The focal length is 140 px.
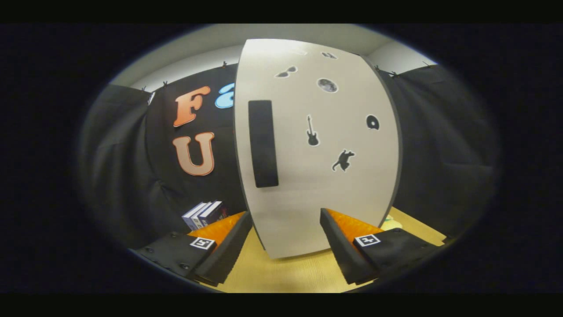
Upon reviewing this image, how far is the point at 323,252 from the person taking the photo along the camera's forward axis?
432 millimetres

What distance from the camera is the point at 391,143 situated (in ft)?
0.929

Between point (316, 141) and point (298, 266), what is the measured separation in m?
0.470

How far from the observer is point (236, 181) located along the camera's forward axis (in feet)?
2.944

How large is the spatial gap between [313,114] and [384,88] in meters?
0.249

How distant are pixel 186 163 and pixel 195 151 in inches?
4.97

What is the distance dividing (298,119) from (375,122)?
0.611 ft

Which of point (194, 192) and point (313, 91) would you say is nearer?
point (313, 91)

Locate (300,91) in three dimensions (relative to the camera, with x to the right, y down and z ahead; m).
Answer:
(0.030, -0.156, 0.238)

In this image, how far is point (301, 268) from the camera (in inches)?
14.29

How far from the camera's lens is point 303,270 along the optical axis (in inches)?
13.93

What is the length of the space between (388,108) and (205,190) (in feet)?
3.590

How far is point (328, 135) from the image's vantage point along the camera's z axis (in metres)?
0.259

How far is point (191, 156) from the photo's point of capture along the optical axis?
0.854 metres

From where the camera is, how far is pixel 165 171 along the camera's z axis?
0.827 m

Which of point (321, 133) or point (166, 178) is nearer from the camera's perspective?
point (321, 133)

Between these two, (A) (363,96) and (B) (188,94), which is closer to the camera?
(A) (363,96)

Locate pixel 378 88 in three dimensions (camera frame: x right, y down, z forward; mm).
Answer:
(244, -223, 261)

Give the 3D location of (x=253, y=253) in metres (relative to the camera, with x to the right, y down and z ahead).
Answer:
(-0.126, 0.418, 0.473)

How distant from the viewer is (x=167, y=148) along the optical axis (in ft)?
2.735

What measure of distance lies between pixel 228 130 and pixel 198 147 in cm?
25.5
